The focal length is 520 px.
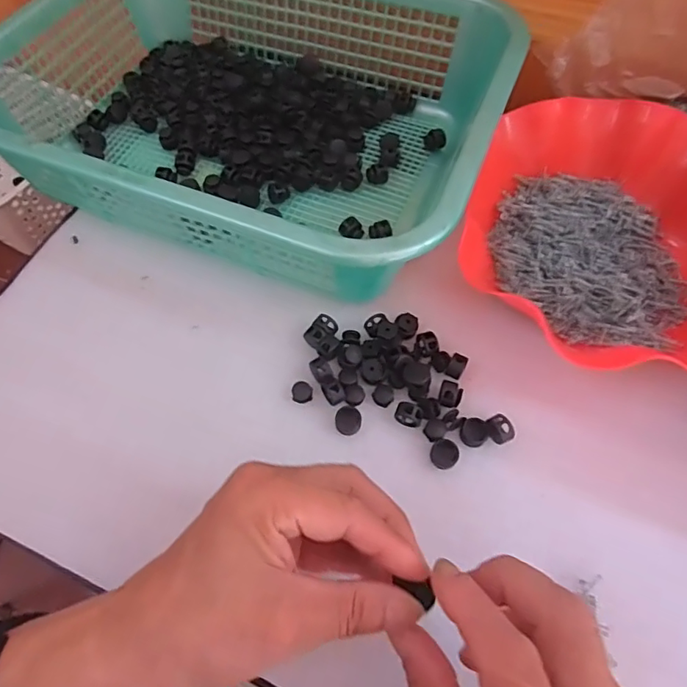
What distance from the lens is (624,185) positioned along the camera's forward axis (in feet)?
1.377

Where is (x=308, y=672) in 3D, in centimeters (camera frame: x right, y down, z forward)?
(-1.9, 17.5, 28.7)

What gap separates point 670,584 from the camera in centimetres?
30.3

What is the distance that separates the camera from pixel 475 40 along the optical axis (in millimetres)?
433

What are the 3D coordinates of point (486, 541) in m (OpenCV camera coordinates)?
(0.082, 0.113, 0.311)

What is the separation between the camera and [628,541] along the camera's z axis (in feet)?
1.024

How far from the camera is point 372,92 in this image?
0.485 m

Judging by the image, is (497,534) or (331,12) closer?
(497,534)

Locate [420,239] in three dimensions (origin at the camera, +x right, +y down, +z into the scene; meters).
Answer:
(0.042, -0.058, 0.288)

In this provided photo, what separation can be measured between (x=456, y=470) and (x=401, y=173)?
0.253 metres

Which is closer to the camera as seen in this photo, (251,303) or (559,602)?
(559,602)

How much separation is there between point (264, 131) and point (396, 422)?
271mm

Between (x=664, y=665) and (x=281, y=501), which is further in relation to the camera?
(x=664, y=665)

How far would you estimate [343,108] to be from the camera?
1.525 feet

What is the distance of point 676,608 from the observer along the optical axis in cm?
29.8

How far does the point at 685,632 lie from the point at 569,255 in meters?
0.233

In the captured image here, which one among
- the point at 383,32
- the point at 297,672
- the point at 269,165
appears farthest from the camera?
the point at 383,32

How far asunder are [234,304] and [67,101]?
0.262 m

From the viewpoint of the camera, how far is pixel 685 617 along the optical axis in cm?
29.7

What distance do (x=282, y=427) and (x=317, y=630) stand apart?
0.144 m

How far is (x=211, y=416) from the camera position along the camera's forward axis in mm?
344

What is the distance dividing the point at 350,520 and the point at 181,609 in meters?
0.073

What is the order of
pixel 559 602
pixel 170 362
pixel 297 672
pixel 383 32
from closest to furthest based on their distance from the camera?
pixel 559 602, pixel 297 672, pixel 170 362, pixel 383 32
